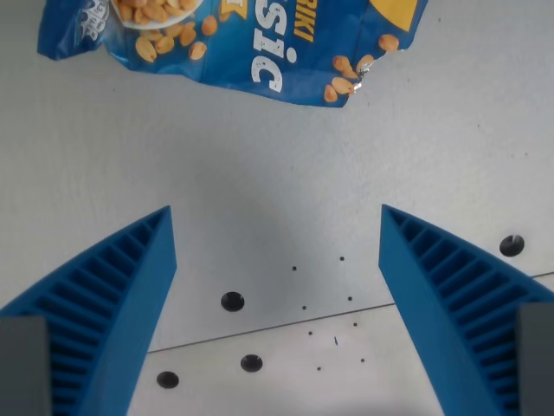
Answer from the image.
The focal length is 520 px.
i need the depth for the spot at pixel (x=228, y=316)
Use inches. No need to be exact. 16 in
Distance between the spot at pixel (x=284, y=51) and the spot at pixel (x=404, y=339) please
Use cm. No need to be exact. 24 cm
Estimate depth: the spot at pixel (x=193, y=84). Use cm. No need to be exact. 33 cm
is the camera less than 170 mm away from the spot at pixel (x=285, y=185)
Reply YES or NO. NO
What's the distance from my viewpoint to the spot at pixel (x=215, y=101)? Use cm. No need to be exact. 33 cm
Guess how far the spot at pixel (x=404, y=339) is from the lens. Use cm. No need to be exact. 41 cm
